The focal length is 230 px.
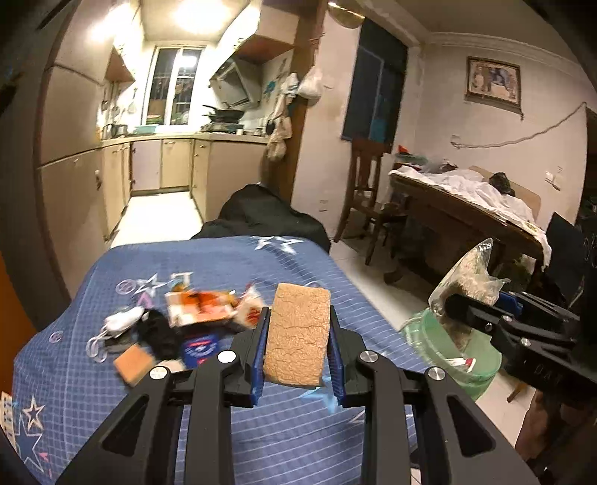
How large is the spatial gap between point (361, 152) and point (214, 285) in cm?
175.7

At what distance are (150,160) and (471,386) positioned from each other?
3.487 metres

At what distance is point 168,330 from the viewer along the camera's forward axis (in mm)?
266

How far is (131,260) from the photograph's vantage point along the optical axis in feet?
1.442

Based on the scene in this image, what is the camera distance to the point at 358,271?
5.390 ft

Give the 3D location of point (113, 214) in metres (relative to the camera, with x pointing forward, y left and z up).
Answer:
(1.469, 1.571, 0.355)

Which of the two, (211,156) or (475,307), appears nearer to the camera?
(475,307)

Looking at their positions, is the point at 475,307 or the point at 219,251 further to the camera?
the point at 219,251

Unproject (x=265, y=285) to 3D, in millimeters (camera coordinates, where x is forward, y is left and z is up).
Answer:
(452, 63, -60)

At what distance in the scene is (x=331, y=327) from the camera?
10.1 cm

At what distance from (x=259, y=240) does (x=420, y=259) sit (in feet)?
4.159

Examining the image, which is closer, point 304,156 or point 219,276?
point 219,276

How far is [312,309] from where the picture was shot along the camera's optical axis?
106 millimetres

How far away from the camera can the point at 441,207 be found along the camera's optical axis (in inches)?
33.48

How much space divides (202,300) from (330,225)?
1.779 meters

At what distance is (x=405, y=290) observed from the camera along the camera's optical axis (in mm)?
1478

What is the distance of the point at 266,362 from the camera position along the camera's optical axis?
0.300ft
